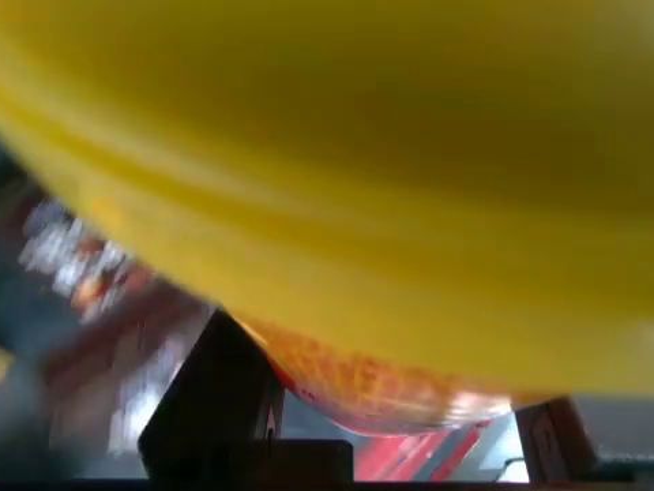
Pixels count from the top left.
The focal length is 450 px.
Between pixel <6, 269> and pixel <18, 186>, the nearer to the camera turns out to be pixel <18, 186>.
Checking pixel <0, 283> against pixel <51, 210>, the one with less depth is pixel <51, 210>.
Pixel <40, 277> sits 37.9 cm from the camera.
The 3D distance between pixel <40, 277> and pixel <18, 186> comes to 9.7 cm.
The distance separating pixel <51, 210> and pixel <6, 269> is roughly 10.0 cm.
